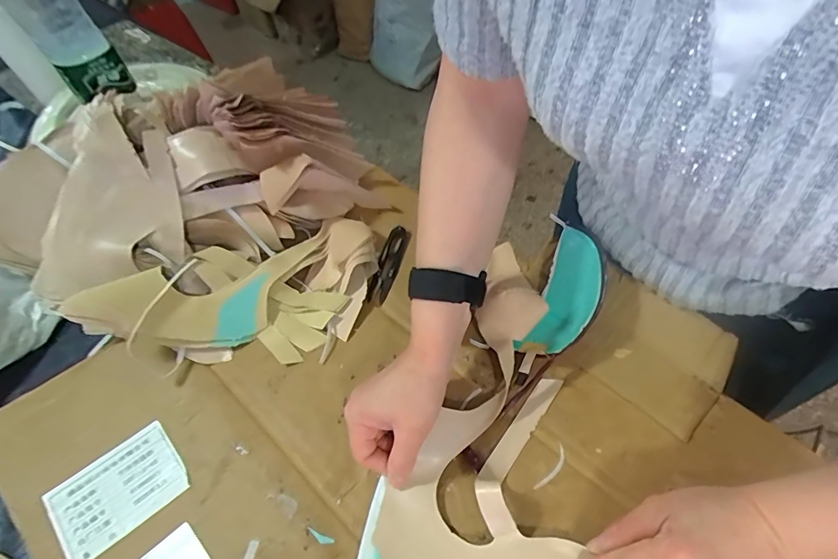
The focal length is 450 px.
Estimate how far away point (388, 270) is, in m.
0.487
